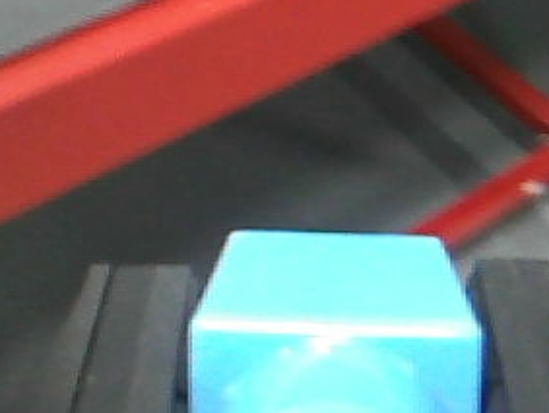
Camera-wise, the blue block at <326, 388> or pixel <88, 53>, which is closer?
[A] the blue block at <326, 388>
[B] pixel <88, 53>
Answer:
[A] the blue block at <326, 388>
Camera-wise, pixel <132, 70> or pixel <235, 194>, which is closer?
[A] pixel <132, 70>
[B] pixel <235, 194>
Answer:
[A] pixel <132, 70>
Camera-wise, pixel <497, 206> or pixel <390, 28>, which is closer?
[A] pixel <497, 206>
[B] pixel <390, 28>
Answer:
[B] pixel <390, 28>
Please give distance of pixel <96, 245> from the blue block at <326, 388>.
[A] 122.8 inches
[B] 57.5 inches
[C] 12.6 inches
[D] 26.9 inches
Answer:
[B] 57.5 inches
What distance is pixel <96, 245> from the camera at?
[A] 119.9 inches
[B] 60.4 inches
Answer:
[B] 60.4 inches
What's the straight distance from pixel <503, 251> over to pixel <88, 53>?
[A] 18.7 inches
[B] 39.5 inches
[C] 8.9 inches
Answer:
[B] 39.5 inches
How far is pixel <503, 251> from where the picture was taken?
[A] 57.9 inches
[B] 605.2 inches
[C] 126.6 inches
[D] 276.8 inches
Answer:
[A] 57.9 inches
